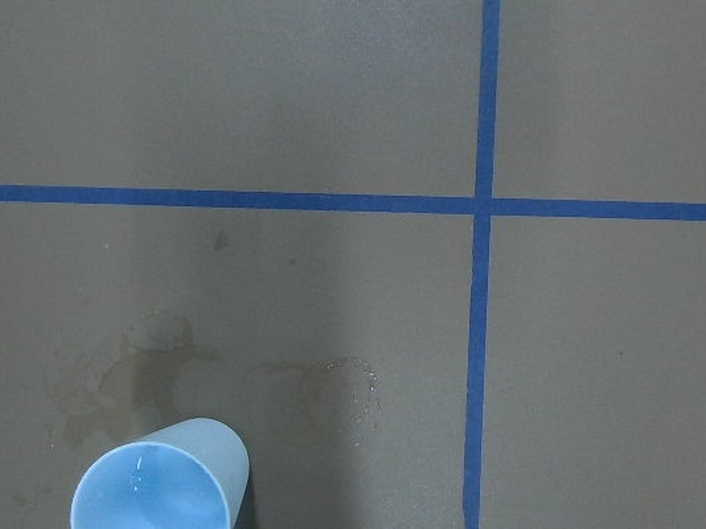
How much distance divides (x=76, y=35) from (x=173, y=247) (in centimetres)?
14.4

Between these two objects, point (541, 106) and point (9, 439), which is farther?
point (9, 439)

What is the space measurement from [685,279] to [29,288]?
39.4cm

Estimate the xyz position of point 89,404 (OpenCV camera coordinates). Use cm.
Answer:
(-16.3, 8.6, 37.9)

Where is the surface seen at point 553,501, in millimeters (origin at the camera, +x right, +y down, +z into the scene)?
(119, 141, 361)

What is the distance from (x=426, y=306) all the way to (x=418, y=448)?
0.282 feet

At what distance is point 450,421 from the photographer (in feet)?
1.193

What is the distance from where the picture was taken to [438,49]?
1.178 ft

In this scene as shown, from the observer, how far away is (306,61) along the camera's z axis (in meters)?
0.365

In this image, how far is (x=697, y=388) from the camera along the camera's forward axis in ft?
1.159

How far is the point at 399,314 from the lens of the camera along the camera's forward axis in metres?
0.364

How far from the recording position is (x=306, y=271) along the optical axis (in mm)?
367

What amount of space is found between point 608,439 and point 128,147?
336 mm

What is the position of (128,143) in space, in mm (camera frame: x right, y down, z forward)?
(-136, -74, 373)

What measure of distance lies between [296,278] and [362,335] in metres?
0.052

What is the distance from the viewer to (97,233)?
1.232ft

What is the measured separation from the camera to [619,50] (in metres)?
0.352

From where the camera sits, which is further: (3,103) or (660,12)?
(3,103)

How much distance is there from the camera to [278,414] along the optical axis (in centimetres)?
37.1

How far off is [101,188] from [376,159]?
16.9cm
